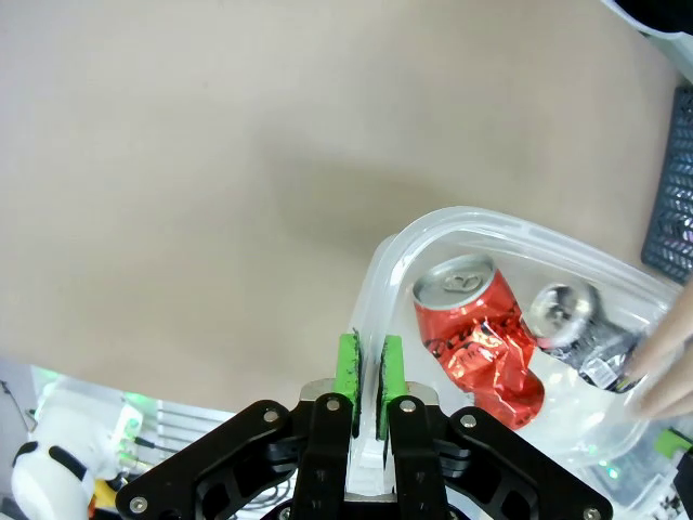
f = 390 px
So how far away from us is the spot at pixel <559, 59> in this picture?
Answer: 0.347 m
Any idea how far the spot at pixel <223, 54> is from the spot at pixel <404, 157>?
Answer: 0.193 m
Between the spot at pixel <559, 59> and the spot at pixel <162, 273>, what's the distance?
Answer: 0.477 m
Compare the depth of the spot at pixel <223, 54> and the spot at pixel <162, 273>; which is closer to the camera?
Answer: The spot at pixel <223, 54>
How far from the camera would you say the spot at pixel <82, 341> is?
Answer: 0.362 m
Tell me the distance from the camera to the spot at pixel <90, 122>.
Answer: 0.297 m
